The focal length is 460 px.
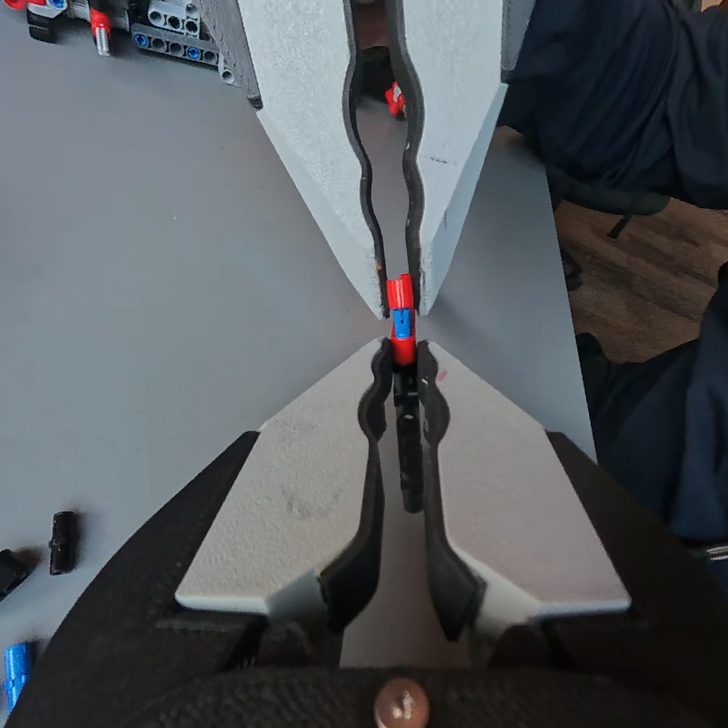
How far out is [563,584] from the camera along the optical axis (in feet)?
0.204

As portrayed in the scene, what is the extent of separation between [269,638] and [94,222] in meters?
0.186

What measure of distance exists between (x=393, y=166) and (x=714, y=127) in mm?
217

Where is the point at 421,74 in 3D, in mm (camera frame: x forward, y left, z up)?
(115, -15, 70)

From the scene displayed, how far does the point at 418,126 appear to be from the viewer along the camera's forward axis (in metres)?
0.120

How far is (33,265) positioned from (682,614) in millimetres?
208

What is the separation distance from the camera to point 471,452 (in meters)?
0.088

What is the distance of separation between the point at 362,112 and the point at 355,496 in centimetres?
29.0

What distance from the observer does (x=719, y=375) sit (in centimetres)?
26.9

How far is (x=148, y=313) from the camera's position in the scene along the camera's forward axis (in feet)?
0.590

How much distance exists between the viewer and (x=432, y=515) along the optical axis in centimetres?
7.6

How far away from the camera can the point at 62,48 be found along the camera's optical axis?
238 millimetres

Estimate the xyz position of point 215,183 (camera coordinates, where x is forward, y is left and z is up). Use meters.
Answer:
(0.227, 0.067, 0.083)

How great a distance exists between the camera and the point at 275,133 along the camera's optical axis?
0.403 feet

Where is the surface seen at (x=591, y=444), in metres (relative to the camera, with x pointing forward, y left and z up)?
(0.221, -0.117, -0.041)

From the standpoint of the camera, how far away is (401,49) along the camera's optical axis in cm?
11.3

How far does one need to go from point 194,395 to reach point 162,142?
13.3 centimetres

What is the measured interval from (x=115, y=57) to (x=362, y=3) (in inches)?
6.33
